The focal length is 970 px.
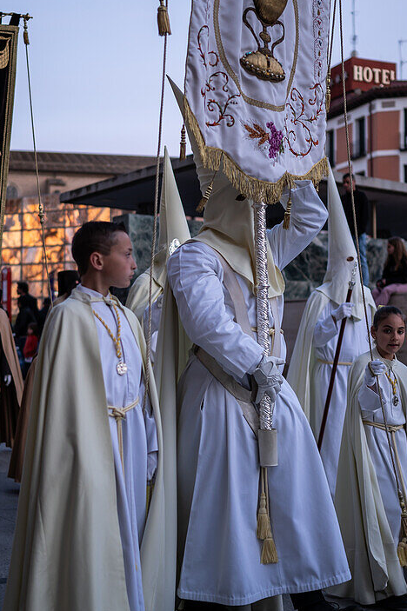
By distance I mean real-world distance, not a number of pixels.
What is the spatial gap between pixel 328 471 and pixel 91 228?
3.23 m

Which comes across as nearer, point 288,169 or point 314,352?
point 288,169

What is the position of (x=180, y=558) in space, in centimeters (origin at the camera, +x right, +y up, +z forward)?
(-10, -111, 429)

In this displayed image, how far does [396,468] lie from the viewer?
16.3 ft

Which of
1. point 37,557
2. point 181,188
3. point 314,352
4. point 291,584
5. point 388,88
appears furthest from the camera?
point 388,88

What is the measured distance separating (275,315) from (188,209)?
17451mm

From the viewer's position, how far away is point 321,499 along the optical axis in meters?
4.19

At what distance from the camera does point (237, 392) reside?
14.1 feet

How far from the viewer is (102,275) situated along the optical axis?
3851 mm

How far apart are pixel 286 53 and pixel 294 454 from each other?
202cm

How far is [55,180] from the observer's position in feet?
151

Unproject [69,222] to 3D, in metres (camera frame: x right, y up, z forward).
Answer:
(-3.26, 2.00, 23.44)

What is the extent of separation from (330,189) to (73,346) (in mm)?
4006

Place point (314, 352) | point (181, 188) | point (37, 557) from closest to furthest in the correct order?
point (37, 557) → point (314, 352) → point (181, 188)

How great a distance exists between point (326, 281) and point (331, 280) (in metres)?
0.17

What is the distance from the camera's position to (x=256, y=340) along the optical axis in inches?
176

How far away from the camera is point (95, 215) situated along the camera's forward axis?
2210 centimetres

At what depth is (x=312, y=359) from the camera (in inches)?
287

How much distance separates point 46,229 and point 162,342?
20.0m

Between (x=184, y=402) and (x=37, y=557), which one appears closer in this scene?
(x=37, y=557)

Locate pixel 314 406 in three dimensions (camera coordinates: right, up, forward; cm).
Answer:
(82, -74, 719)

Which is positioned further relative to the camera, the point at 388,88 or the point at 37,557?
the point at 388,88

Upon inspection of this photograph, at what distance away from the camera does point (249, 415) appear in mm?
4268
